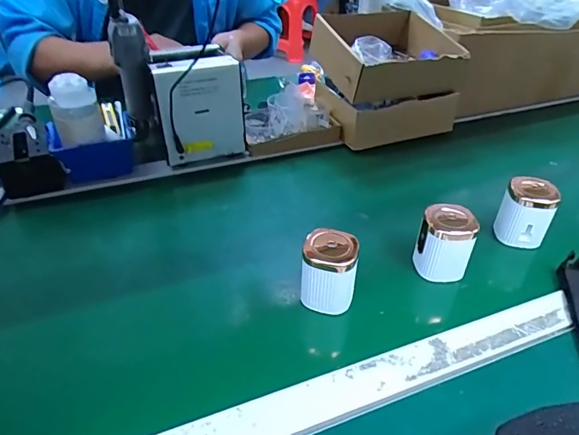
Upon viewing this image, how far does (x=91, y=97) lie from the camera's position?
59.0 centimetres

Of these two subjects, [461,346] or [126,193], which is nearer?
[461,346]

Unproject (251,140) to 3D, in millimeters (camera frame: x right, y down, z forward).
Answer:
(-63, -128, 729)

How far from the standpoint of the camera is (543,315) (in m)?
0.46

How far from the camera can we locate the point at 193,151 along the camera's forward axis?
0.68 metres

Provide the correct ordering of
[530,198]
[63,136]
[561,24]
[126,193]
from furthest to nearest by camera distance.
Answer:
[561,24], [126,193], [63,136], [530,198]

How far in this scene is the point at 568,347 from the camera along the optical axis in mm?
430

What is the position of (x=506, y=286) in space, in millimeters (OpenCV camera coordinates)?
(296, 93, 598)

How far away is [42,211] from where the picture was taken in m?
0.65

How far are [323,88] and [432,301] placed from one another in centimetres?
43.8

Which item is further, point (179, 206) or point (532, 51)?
point (532, 51)

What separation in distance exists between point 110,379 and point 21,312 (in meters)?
0.25

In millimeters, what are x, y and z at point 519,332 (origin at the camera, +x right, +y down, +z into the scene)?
(232, 115, 443)

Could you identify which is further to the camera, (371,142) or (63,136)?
(371,142)

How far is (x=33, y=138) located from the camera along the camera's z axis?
25.08 inches

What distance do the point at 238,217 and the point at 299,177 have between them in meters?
0.13

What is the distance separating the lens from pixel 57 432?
2.549ft

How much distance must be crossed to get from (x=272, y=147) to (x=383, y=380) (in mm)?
442

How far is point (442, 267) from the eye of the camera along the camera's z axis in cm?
49.2

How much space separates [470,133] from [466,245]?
37.2 centimetres

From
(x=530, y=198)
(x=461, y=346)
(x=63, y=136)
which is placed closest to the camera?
(x=461, y=346)

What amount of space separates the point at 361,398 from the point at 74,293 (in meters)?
0.47

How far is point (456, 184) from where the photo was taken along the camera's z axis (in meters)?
0.67
